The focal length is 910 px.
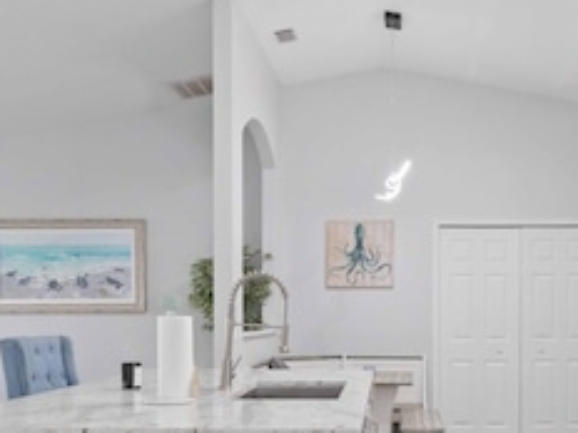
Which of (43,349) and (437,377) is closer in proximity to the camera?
(43,349)

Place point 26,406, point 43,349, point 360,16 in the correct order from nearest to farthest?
point 26,406, point 43,349, point 360,16

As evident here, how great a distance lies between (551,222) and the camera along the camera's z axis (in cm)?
783

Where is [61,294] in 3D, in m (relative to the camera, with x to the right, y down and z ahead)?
(-1.98, 0.71, 8.25)

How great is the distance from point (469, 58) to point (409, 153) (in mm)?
1010

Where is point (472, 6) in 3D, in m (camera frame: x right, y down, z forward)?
(1.25, -1.41, 6.34)

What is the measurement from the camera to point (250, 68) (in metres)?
6.52

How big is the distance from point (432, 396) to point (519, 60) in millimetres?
2871

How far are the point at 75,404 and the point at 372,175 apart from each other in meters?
5.64

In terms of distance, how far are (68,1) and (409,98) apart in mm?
3368

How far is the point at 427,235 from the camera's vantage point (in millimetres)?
7924

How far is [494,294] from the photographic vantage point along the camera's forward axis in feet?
25.7

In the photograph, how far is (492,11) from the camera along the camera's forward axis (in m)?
6.35

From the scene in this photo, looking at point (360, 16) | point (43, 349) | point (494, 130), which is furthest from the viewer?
point (494, 130)

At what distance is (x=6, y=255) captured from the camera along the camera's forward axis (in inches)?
330

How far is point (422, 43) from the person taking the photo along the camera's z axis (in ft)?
24.0

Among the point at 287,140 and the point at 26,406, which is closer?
the point at 26,406

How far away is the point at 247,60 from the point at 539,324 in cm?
341

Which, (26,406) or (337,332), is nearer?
(26,406)

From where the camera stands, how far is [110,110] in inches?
322

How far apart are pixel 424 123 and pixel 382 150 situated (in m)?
0.44

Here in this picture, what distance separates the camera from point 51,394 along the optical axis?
305 centimetres

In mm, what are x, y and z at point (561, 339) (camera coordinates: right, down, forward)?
(2377, 1064, 7702)
